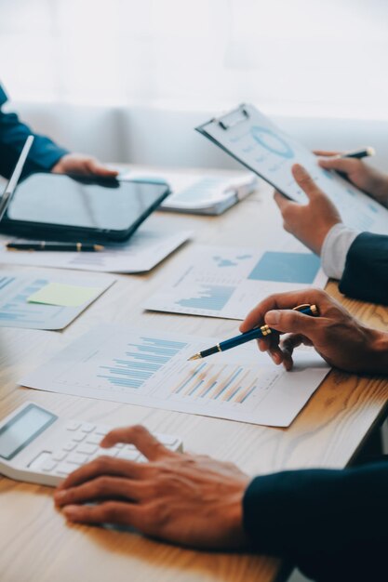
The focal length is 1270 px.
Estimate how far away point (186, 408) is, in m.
1.150
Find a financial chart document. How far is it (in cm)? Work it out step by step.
Position in the image: (180, 378)
Opposite edges: (24, 378), (314, 390)
Size in the image = √((314 − 24)² + (390 − 378)²) = 290 px
True size ≈ 27.5 cm
Distance = focal length × true size / size in the image = 1270 × 27.5 / 290 = 120.4 cm
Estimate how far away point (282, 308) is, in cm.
125.1
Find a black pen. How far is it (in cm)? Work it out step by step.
Position in the image: (251, 335)
Opposite edges: (189, 360), (316, 307)
Size in the image = √((316 − 189)² + (360 − 307)²) = 138 px
True size ≈ 13.3 cm
Distance = focal length × true size / size in the image = 1270 × 13.3 / 138 = 122.4 cm
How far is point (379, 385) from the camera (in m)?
1.191
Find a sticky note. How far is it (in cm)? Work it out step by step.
Position in the image: (64, 295)
Opposite edges: (28, 297), (100, 292)
Size in the image = √((100 − 28)² + (297 − 292)²) = 72 px
True size ≈ 8.0 cm
Distance = focal length × true size / size in the image = 1270 × 8.0 / 72 = 141.1 cm
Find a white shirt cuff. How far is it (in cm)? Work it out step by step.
Position in the image: (337, 249)
Opposite edges: (328, 276), (343, 224)
Size in the image = √((343 − 328)² + (276 − 224)²) = 54 px
True size ≈ 6.1 cm
Distance = focal length × true size / size in the image = 1270 × 6.1 / 54 = 143.5 cm
